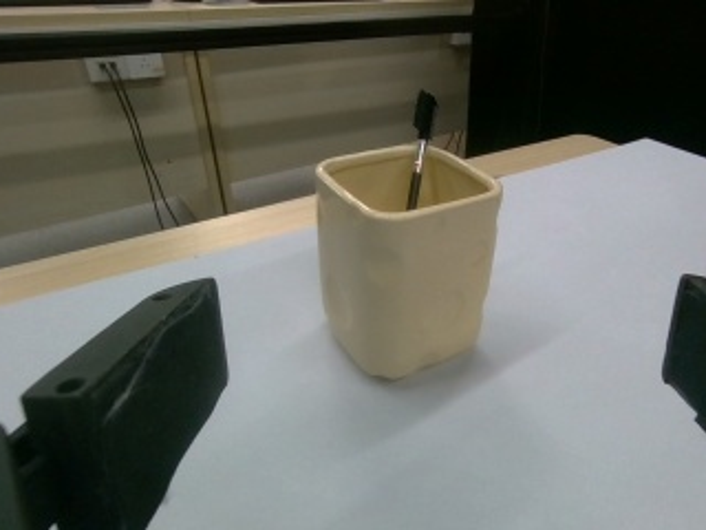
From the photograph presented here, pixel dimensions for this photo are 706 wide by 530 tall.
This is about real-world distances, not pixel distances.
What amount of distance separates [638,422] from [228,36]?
0.969 m

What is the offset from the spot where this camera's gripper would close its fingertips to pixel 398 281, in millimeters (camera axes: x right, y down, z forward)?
(2, 0, 116)

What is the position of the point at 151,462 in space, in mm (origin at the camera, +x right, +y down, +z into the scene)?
(-28, 28, 70)

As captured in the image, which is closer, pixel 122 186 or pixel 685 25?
pixel 685 25

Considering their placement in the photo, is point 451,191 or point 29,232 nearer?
point 451,191

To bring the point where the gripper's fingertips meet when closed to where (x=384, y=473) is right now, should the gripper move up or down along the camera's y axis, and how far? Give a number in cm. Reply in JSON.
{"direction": "down", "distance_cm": 9.2}

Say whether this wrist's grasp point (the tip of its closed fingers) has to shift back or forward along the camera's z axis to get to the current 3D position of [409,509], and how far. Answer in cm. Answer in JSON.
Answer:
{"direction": "forward", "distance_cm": 10.0}

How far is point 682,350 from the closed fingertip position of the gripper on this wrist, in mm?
51

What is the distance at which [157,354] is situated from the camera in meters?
0.073

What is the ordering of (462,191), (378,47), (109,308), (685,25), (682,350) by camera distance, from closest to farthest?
(682,350), (462,191), (109,308), (685,25), (378,47)

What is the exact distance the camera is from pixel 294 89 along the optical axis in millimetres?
1504

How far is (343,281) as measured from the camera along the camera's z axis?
0.842 feet

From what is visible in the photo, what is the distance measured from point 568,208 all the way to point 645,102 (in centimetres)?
91.6

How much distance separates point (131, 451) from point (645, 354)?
0.307 meters

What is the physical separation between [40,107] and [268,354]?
118.0 centimetres

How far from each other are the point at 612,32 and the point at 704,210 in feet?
3.096

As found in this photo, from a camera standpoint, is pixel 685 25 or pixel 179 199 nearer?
pixel 685 25

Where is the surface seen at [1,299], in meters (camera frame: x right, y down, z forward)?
(-0.266, 0.026, 0.388)

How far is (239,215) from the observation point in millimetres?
496

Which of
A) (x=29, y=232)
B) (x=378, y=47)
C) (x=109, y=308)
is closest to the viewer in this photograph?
(x=109, y=308)

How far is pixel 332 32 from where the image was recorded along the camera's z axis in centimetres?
105.3

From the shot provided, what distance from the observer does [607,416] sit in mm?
247

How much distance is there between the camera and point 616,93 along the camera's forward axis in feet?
3.916

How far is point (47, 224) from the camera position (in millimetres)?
1300

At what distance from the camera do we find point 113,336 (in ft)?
0.239

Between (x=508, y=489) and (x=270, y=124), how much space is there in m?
1.444

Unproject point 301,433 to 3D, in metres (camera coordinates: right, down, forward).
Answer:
(-0.026, 0.087, 0.249)
